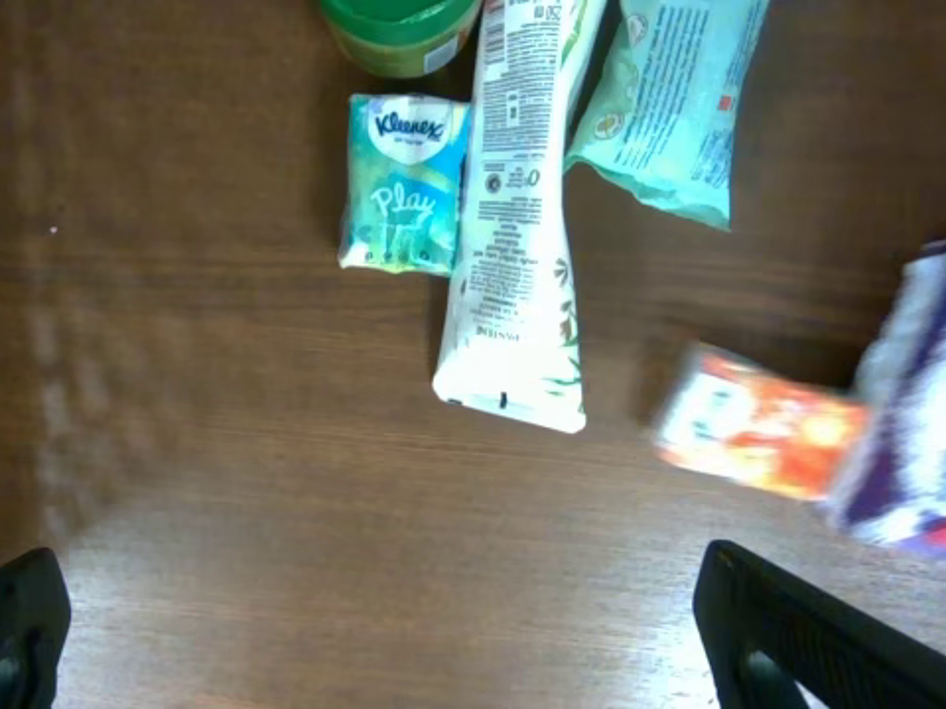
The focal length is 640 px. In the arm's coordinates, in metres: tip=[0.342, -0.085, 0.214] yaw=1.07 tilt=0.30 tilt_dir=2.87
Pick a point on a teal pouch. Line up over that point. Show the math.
Teal pouch: pixel (653, 138)
Going straight down, the gripper lands at: (416, 351)
Error right in the picture ≈ 0.096 m
Error up in the picture ≈ 0.096 m
Picture right, in the arm's axes = (cos(yaw), sin(yaw)) = (cos(1.07), sin(1.07)) = (0.480, 0.877)
Picture up, in the arm's axes = (-sin(yaw), cos(yaw)) = (-0.877, 0.480)
Move = error right × picture right + error up × picture up = 0.096 × (0.480, 0.877) + 0.096 × (-0.877, 0.480) = (-0.038, 0.130) m
Target = tip + move = (0.342, -0.085) + (-0.038, 0.130) = (0.304, 0.045) m
Length of the move = √((-0.038)² + 0.130²) = 0.135 m
Lined up to begin with (within 0.02 m)? 0.135 ≥ 0.02, so no
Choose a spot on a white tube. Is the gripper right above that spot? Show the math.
White tube: pixel (509, 363)
Going straight down, the gripper lands at: (416, 351)
Error right in the picture ≈ 0.042 m
Error up in the picture ≈ 0.001 m
Picture right, in the arm's axes = (cos(yaw), sin(yaw)) = (cos(1.07), sin(1.07)) = (0.480, 0.877)
Picture up, in the arm's axes = (-sin(yaw), cos(yaw)) = (-0.877, 0.480)
Move = error right × picture right + error up × picture up = 0.042 × (0.480, 0.877) + 0.001 × (-0.877, 0.480) = (0.019, 0.037) m
Target = tip + move = (0.342, -0.085) + (0.019, 0.037) = (0.361, -0.048) m
Length of the move = √(0.019² + 0.037²) = 0.042 m
Lined up (within 0.02 m)? 0.042 ≥ 0.02, so no
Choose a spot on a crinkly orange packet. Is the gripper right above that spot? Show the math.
Crinkly orange packet: pixel (759, 430)
Going straight down, the gripper lands at: (416, 351)
Error right in the picture ≈ 0.156 m
Error up in the picture ≈ -0.030 m
Picture right, in the arm's axes = (cos(yaw), sin(yaw)) = (cos(1.07), sin(1.07)) = (0.480, 0.877)
Picture up, in the arm's axes = (-sin(yaw), cos(yaw)) = (-0.877, 0.480)
Move = error right × picture right + error up × picture up = 0.156 × (0.480, 0.877) + (-0.030) × (-0.877, 0.480) = (0.101, 0.122) m
Target = tip + move = (0.342, -0.085) + (0.101, 0.122) = (0.443, 0.037) m
Length of the move = √(0.101² + 0.122²) = 0.158 m
Lined up (within 0.02 m)? 0.158 ≥ 0.02, so no
